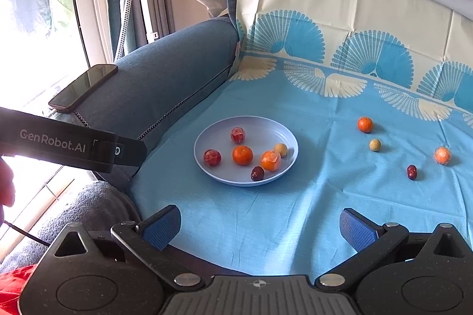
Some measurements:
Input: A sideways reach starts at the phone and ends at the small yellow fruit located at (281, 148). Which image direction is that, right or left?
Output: right
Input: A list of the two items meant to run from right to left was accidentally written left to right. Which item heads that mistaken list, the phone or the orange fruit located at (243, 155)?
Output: the phone
